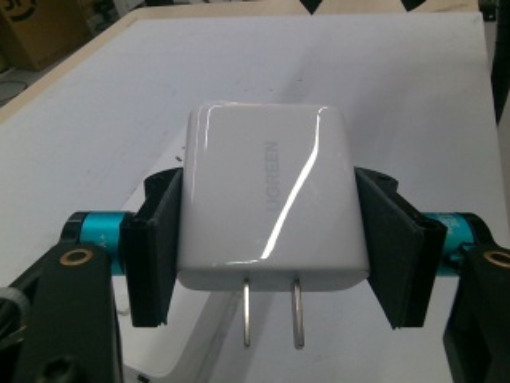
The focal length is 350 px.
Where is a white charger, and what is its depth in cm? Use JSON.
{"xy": [271, 236], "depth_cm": 9.1}
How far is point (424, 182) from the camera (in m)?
0.243
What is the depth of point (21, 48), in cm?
243.4
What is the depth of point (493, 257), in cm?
7.0
